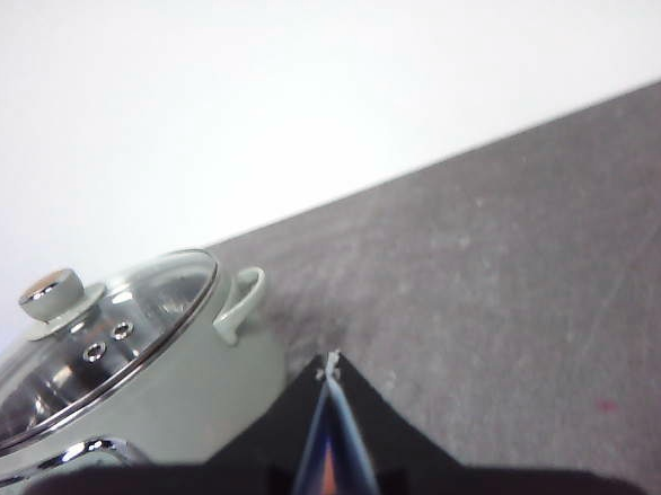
### remaining gripper advance to the lid at (38, 386)? Round it. Spell it out.
Eleven inches

### How much more must the gripper move forward for its fingers to be level with the pot at (148, 365)? Round it. Spell it out.
Seven inches

### how far left right up down to get on the lid at (38, 386)
Round it. Spell it out.
Ten inches left, eight inches down

### Should the jaws be shifted right to match up with the pot at (148, 365)? Write 1 for yes and 0 for no.
0

